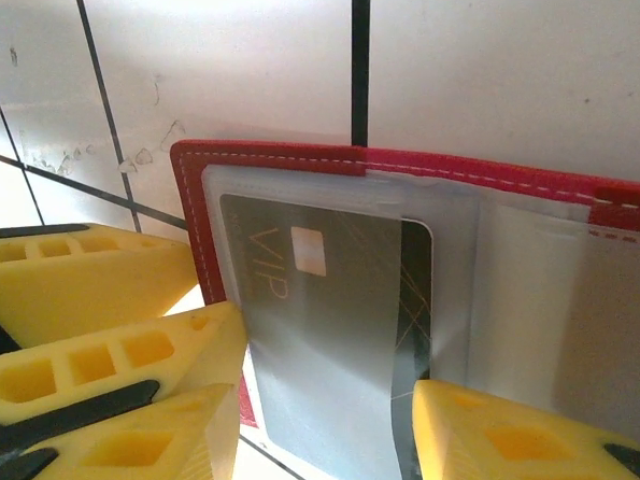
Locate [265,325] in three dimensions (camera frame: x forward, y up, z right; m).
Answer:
(0.116, -0.023, -0.015)

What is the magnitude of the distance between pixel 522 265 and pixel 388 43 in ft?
0.152

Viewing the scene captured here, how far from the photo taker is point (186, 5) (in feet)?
0.340

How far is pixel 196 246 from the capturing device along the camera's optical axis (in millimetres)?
127

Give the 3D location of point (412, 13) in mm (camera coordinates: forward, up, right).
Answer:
(73, 39, 16)

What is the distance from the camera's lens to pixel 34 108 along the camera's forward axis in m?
0.177

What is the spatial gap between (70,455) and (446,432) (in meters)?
0.059

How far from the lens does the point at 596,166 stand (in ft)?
0.215

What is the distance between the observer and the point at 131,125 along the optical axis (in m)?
0.139

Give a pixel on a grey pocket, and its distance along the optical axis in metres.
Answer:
(576, 308), 0.072 metres

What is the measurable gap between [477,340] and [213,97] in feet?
0.282

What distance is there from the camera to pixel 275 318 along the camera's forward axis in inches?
4.40

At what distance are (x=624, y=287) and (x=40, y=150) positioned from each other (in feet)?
0.722

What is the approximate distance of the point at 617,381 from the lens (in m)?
0.073

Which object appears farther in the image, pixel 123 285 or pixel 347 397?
pixel 123 285

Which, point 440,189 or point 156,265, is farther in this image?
point 156,265

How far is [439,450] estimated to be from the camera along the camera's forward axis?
75 mm

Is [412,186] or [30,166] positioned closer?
[412,186]
